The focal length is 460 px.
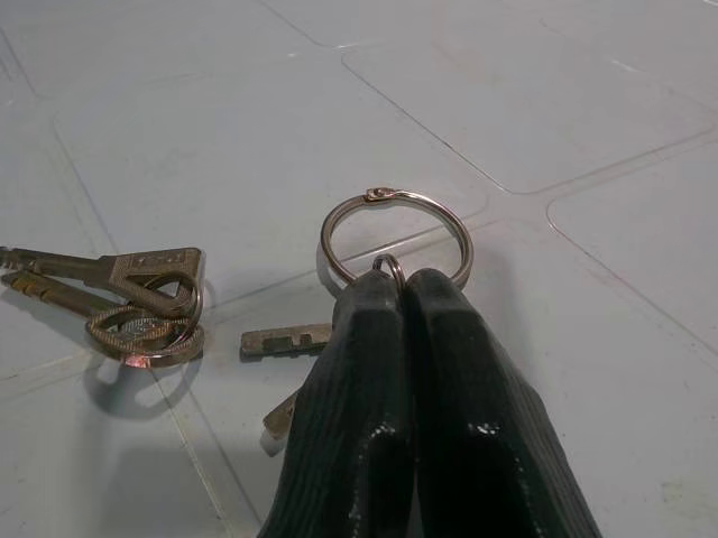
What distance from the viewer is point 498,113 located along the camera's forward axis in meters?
0.175

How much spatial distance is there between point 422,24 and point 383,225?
140 millimetres

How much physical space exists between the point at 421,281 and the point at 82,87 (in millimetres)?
150

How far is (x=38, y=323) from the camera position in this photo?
0.344 ft

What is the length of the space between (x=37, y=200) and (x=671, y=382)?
0.172 m

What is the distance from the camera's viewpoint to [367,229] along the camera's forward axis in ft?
0.429

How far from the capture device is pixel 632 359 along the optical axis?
109mm

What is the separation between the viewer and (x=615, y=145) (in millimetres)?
166

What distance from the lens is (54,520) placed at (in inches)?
3.20

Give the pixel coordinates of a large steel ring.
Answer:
(395, 230)

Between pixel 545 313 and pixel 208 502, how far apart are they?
0.088m

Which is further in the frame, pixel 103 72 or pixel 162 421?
pixel 103 72

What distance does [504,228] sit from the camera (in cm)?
13.5

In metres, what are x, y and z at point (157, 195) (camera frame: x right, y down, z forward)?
(-0.059, -0.020, 0.134)

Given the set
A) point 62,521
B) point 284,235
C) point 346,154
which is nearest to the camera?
point 62,521

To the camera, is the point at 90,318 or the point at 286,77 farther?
the point at 286,77

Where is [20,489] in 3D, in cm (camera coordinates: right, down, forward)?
(-6.2, 4.1, 8.4)

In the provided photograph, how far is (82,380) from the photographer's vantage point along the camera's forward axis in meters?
0.098
